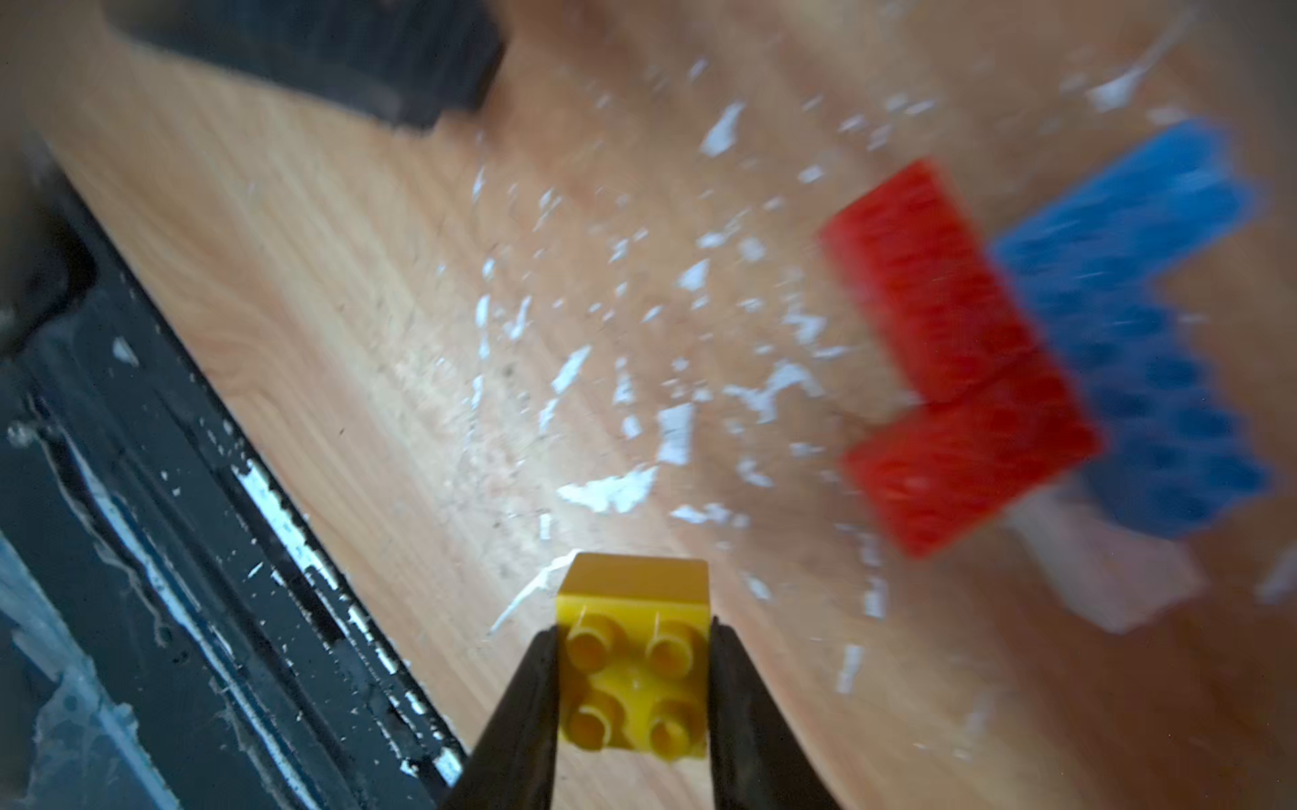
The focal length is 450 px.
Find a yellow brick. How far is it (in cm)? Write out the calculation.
Pixel: (632, 609)
Endpoints: (561, 654), (707, 659)
Size in the image = sqrt((707 - 561)^2 + (659 - 654)^2) = 146 px
Actual size ≈ 2.8 cm
Distance = focal length * actual size / size in the image = 450 * 2.8 / 146 = 8.6 cm
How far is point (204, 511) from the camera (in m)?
0.21
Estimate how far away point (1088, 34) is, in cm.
17.7
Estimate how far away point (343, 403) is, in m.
0.20
